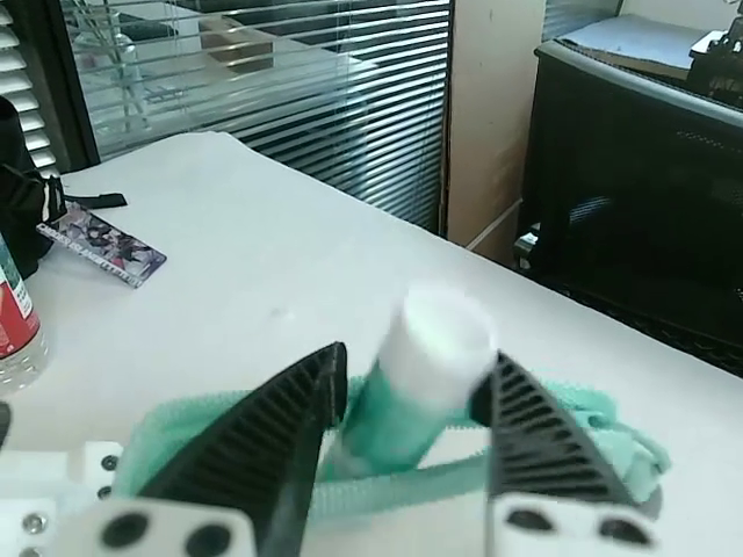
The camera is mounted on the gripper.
Prompt: To get to the bottle at (x=24, y=354), does the small printed card at (x=84, y=232) need to travel up or down in the frame?
Response: down

Prompt: Assuming the camera doesn't move, which way should the bottle at (x=24, y=354) be pushed sideways so it sits in the horizontal centre of the image?
Response: right

